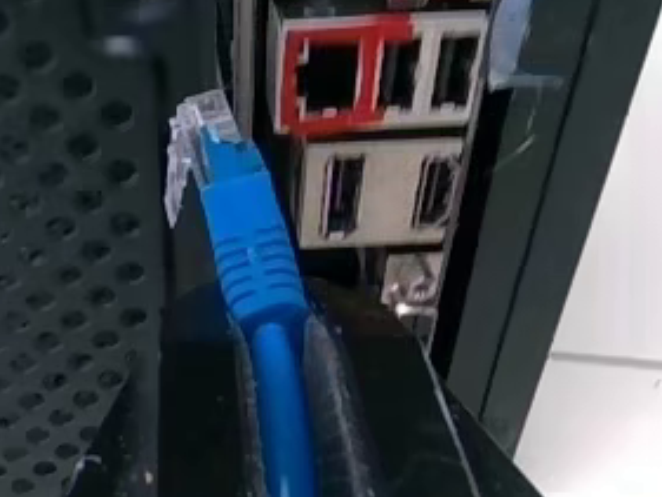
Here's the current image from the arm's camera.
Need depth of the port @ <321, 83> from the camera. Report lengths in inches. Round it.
5 in
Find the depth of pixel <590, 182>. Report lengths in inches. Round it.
6 in
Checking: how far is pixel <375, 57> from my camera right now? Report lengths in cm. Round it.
13 cm
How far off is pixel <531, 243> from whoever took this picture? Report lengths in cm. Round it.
16 cm
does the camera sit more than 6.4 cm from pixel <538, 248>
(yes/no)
Yes
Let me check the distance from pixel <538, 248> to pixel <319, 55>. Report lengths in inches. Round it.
2 in
